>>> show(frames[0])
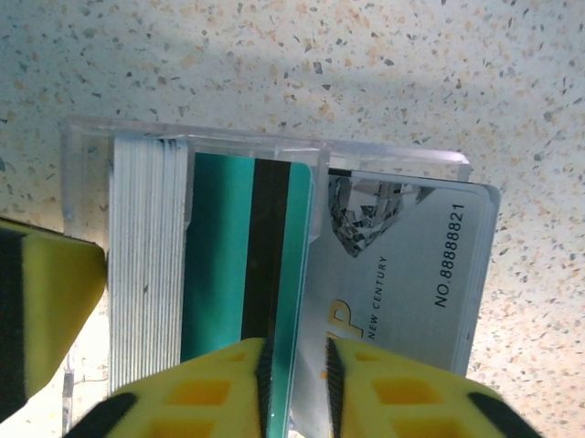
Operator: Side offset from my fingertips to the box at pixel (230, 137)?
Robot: Around 1.0 inches left.
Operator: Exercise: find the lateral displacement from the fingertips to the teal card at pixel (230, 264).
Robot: 0.7 inches left, more or less.
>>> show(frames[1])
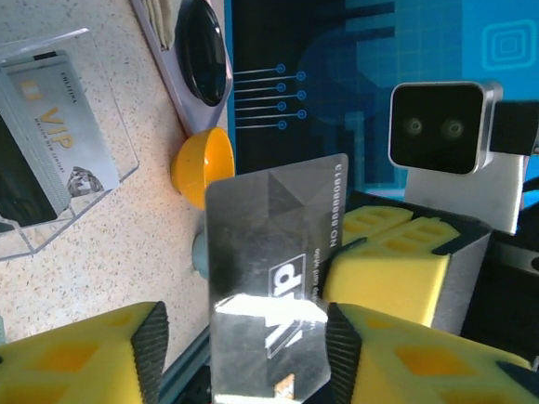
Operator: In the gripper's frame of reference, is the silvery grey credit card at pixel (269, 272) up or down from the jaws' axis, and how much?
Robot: Approximately 0.2 inches up.
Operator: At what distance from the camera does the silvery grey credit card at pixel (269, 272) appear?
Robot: The silvery grey credit card at pixel (269, 272) sits about 4.0 inches away.
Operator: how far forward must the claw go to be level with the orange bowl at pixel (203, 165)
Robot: Close to 12.4 inches.
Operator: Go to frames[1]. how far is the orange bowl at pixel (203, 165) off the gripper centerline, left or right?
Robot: 2.0 inches left, more or less.
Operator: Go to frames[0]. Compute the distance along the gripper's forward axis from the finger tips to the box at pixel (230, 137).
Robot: 2.8 inches more.
